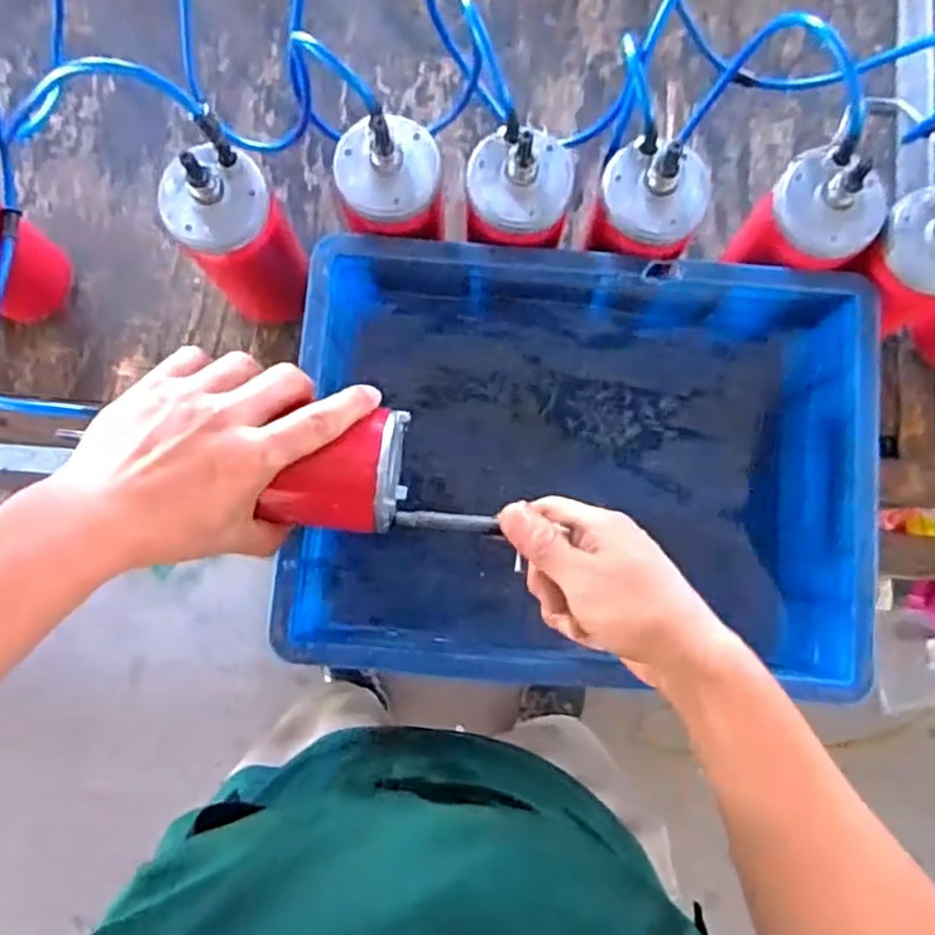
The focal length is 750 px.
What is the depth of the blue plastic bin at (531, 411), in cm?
56.8
